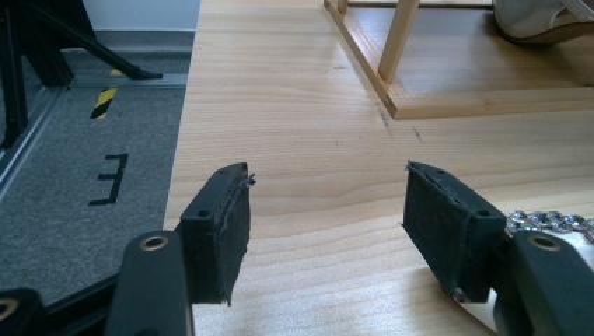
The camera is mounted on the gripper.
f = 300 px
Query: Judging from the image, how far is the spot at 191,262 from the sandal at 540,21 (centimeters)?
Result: 38.0
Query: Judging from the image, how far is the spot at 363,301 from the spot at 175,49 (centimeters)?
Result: 148.0
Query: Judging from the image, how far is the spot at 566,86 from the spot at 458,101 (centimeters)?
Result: 13.0
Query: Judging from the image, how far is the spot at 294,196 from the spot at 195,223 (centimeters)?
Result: 10.7
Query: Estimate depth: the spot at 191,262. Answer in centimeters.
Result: 7.1
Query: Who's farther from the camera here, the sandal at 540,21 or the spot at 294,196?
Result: sandal at 540,21
